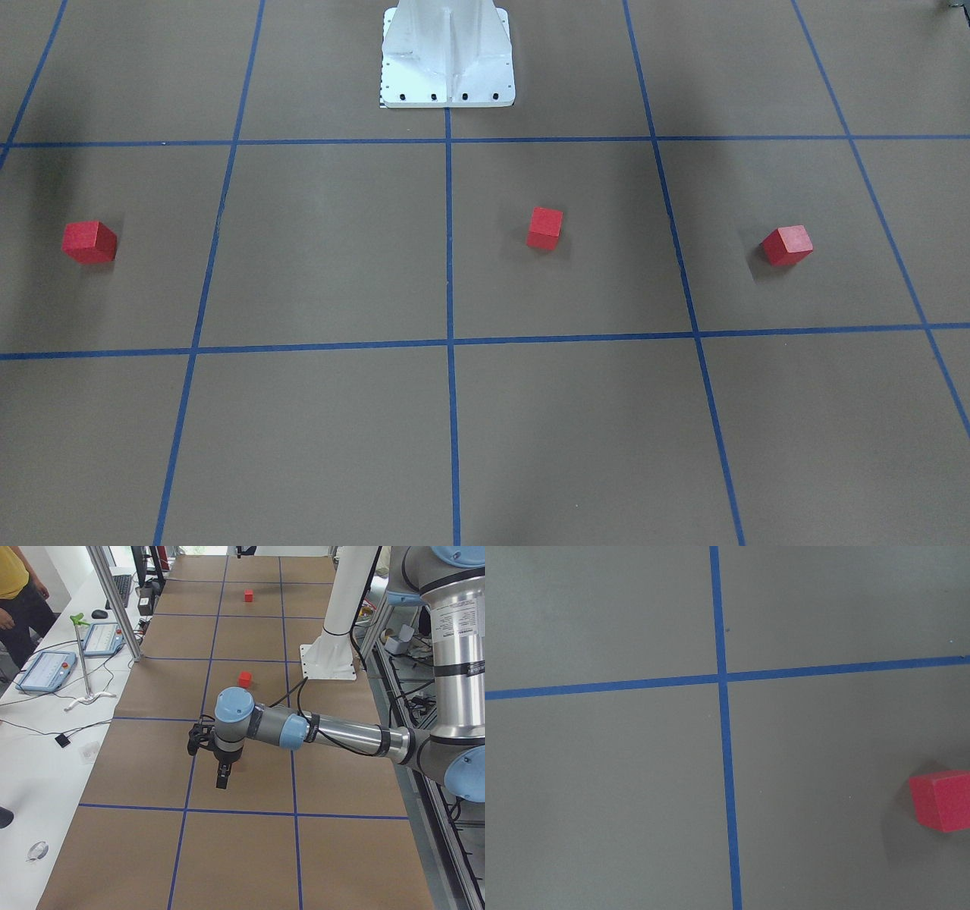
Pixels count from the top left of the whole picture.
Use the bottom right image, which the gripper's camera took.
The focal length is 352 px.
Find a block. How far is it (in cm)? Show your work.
Position in the image: (940, 800)
Endpoints: (938, 771), (938, 830)
Size in pixels = 830 − 771 = 59 px
Real size ≈ 6.0 cm
Depth = focal length × real size / size in pixels = 352 × 6.0 / 59 = 35.8 cm
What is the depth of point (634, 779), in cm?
40.3
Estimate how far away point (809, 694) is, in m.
0.40
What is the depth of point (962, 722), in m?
0.39
